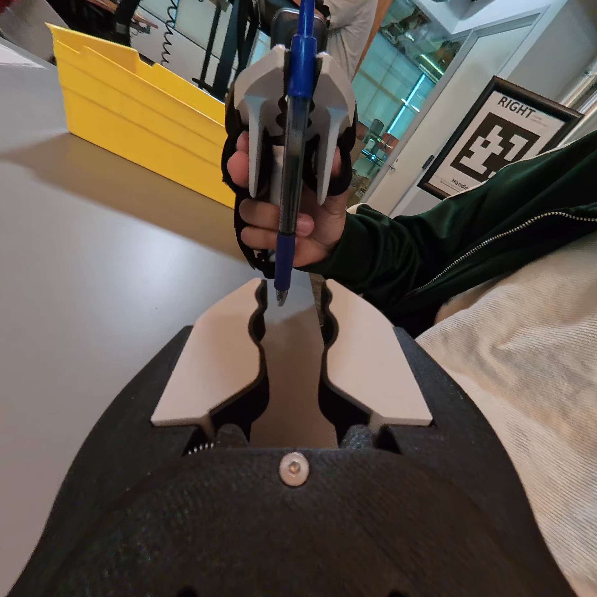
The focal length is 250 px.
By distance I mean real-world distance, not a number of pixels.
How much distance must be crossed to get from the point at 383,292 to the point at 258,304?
0.929ft

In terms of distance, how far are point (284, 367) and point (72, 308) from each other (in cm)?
15.8

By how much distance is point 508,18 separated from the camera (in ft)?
7.749

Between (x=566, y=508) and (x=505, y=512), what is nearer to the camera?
(x=505, y=512)

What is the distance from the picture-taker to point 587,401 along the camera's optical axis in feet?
0.616

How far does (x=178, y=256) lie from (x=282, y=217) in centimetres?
17.8

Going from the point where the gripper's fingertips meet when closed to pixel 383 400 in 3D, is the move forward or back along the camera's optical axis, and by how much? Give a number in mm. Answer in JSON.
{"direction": "back", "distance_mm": 77}

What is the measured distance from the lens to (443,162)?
2.586ft

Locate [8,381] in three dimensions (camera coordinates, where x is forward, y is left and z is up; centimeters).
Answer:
(12.6, 14.6, -4.2)

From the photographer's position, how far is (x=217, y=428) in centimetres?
6.4

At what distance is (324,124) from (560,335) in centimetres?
25.0

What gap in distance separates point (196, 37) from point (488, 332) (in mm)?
7033

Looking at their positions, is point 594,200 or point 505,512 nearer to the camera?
point 505,512

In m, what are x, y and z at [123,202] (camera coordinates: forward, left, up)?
(0.277, 0.193, 0.106)

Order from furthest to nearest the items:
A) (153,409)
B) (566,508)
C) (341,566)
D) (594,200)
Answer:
(594,200)
(566,508)
(153,409)
(341,566)

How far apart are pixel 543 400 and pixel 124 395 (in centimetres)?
29.1

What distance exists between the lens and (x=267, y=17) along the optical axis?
64.82 inches

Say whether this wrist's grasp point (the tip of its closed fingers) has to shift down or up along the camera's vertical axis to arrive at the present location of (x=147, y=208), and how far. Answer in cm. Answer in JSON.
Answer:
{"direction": "up", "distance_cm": 9.5}

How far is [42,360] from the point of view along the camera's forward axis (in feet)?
0.456

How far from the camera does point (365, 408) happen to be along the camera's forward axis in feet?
0.213

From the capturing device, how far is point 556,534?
167 millimetres

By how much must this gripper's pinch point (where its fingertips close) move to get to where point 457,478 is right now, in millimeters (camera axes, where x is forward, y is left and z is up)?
(-92, -34, -47)

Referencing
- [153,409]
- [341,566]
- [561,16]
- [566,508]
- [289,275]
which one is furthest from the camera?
[561,16]

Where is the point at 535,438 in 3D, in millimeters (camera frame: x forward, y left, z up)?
(198, -188, -111)

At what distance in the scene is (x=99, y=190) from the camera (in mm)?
272

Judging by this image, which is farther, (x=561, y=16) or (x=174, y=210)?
(x=561, y=16)

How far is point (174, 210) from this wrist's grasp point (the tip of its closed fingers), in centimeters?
25.4
